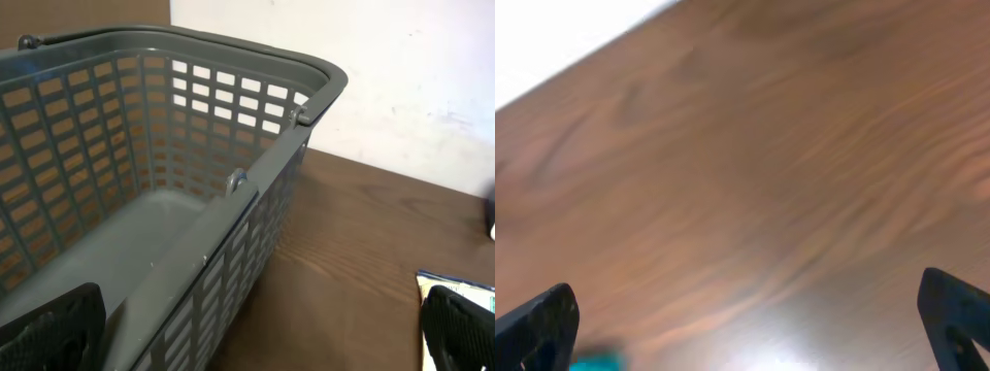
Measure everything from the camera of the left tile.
Which is closest to the camera between the basket at (83, 154) and pixel (257, 188)? Answer: pixel (257, 188)
Which is closer to the camera if you compare pixel (82, 339) and pixel (69, 192)? Answer: pixel (82, 339)
How far does the camera sit from pixel (368, 279)? Measure in meters. A rough figure will do. Just the number. Answer: 0.47
How far is pixel (389, 202) from me, looking through this camera? Measure in meters. A rough figure will do. Just the number. Answer: 0.62
In this picture, how far from the camera is pixel (359, 217)? Measure in meters. A rough figure will do. Just the number. Answer: 0.58
the depth at pixel (223, 32)? Measure in meters. A rough figure will do. Just the number. Answer: 0.72
In the actual world, the basket at (83, 154) is how far from pixel (389, 202)? Measure in meters. A rough figure will do. Just the number. Answer: 0.51
